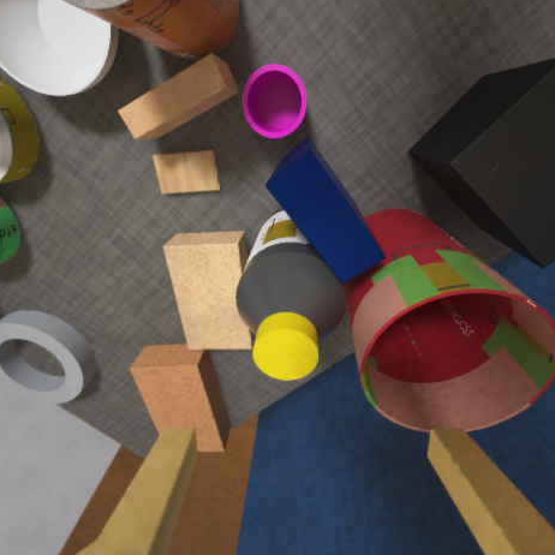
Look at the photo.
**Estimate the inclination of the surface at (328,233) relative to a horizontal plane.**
0 degrees

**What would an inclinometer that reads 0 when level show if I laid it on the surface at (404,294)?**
89 degrees

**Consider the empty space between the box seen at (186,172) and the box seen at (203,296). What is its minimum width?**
3.7 cm

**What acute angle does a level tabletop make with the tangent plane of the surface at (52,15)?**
0 degrees

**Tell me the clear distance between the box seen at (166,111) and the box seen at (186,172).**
1.2 cm

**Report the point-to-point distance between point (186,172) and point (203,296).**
10.3 cm

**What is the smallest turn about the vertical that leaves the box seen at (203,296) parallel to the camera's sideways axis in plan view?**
86 degrees

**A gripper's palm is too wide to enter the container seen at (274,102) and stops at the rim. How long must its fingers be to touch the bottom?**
3.4 cm

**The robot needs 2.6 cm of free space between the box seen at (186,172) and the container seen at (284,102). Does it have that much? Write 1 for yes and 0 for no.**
1

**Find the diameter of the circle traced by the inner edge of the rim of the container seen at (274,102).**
3.4 cm

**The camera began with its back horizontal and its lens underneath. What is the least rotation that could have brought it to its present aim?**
27 degrees

